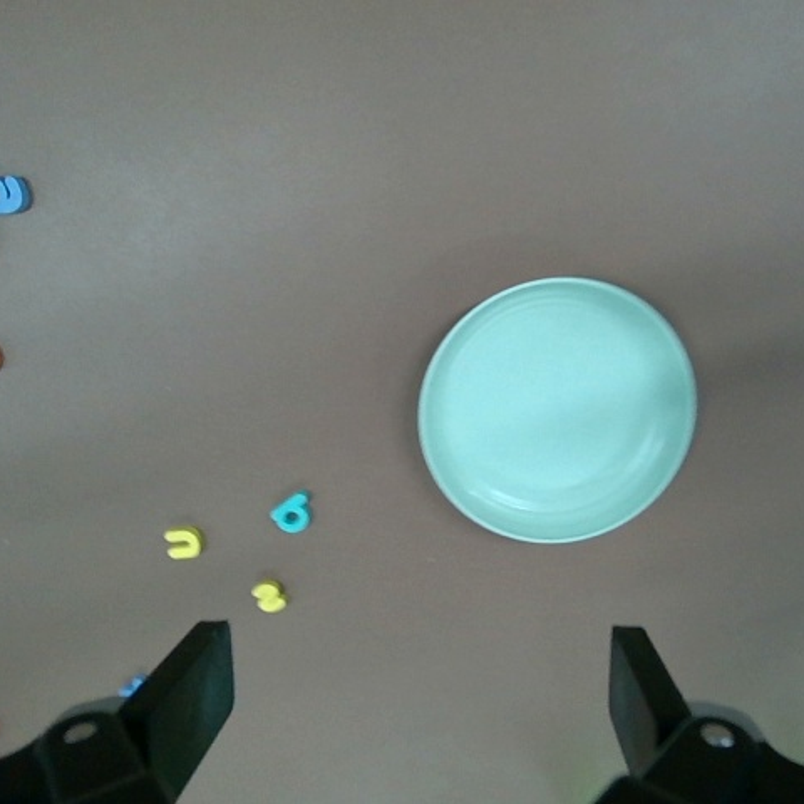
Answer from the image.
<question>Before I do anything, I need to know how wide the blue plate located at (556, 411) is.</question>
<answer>0.20 m</answer>
